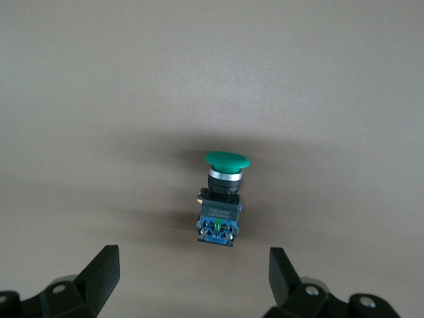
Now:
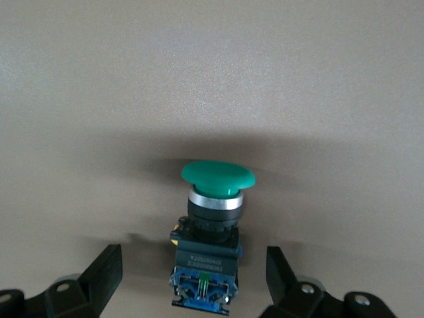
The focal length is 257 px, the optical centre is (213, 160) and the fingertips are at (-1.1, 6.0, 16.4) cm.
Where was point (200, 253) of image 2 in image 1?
[216, 207]
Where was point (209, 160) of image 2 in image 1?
[220, 151]
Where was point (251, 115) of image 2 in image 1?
[248, 123]
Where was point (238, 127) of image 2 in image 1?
[240, 130]
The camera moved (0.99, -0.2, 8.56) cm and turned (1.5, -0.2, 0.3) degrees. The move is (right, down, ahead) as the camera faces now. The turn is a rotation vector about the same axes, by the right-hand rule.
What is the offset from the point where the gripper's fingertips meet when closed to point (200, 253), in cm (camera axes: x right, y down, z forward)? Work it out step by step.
Same point in image 1: (216, 207)
Lens distortion: small
With the camera's turn undone = (216, 207) rotated by (-1.5, 0.2, -0.3) degrees = (217, 214)
Shift in y = 214 - 253 = -39 px
Pixels from centre = 214 - 160 = 54 px
Depth = (focal length * move down - pixels from centre * move ahead) / shift = (257 * (-0.2) - 54 * 8.56) / (-39) = (-51.4 - 462.24) / (-39) = -513.64 / (-39) = 13.2 cm
Right of the camera = (x - centre x) * depth / focal length = (200 - 213) * 13.2 / 257 = -0.7 cm
Down from the camera = (y - centre y) * depth / focal length = (253 - 160) * 13.2 / 257 = 4.8 cm
From the fingertips = (right, down, depth) - fingertips = (-0.7, 4.8, 13.2) - (-1.1, 6.0, 16.4) = (0.4, -1.2, -3.2) cm
If I closed now, would that point be between the fingertips? maybe
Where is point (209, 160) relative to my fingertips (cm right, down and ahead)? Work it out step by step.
Same point in image 1: (220, 151)
Lens distortion: small
With the camera's turn undone = (220, 151) rotated by (-1.5, 0.2, -0.3) degrees = (221, 158)
Shift in x = 221 - 209 = 12 px
Pixels from centre = 221 - 213 = 8 px
Depth = (focal length * move right - pixels from centre * move ahead) / shift = (257 * 0.99 - 8 * 8.56) / 12 = (254.43 - 68.48) / 12 = 185.95 / 12 = 15.5 cm
Right of the camera = (x - centre x) * depth / focal length = (209 - 213) * 15.5 / 257 = -0.2 cm
Down from the camera = (y - centre y) * depth / focal length = (160 - 160) * 15.5 / 257 = 0.0 cm
From the fingertips = (right, down, depth) - fingertips = (-0.2, 0.0, 15.5) - (-1.1, 6.0, 16.4) = (0.9, -6.0, -0.9) cm
If I closed now, would that point be between the fingertips? no
